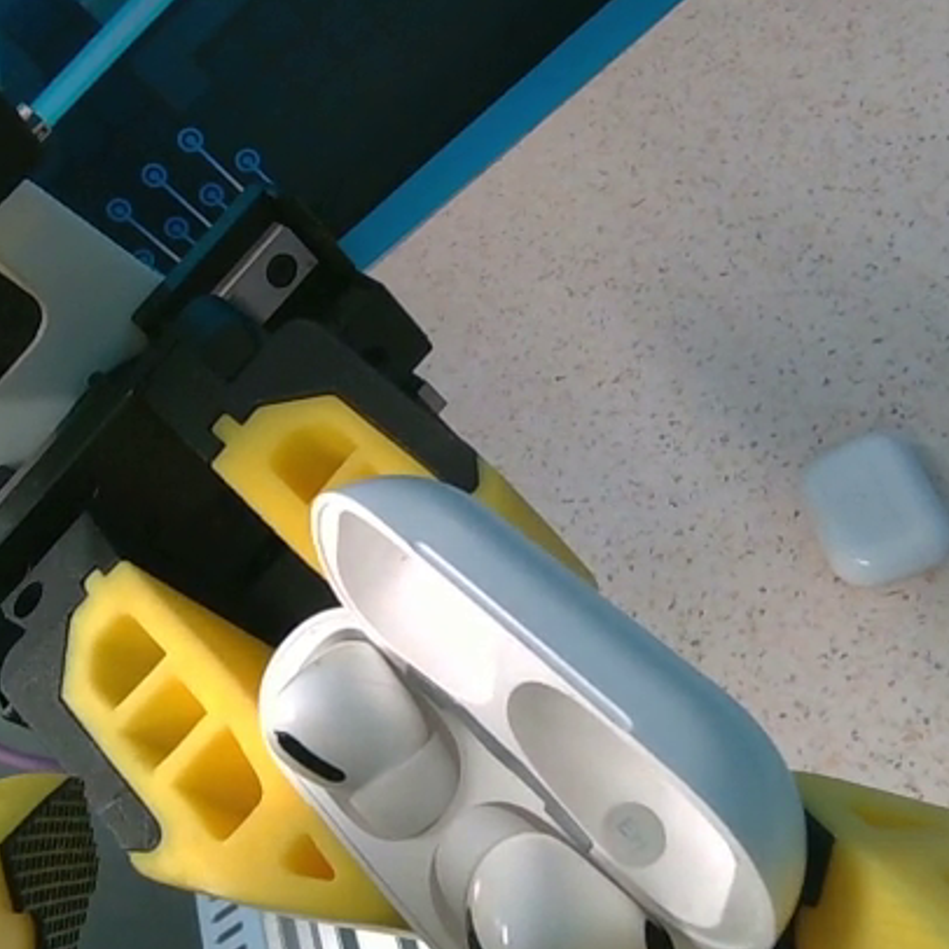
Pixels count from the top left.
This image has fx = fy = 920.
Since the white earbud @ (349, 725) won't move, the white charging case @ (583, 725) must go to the left in the image to meet it.
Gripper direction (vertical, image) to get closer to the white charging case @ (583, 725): up.
